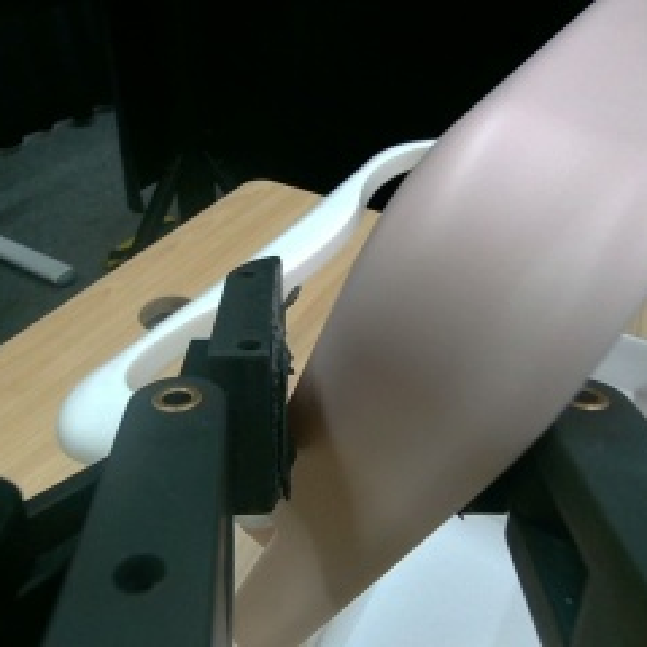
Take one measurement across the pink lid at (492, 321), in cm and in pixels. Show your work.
True span ≈ 3.1 cm
Endpoints: (375, 233), (580, 387)
Apparent span = √((580 - 375)² + (387 - 233)²) = 256 px
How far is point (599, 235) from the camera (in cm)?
6.1
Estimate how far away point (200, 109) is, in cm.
137.0
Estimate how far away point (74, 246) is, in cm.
170.4
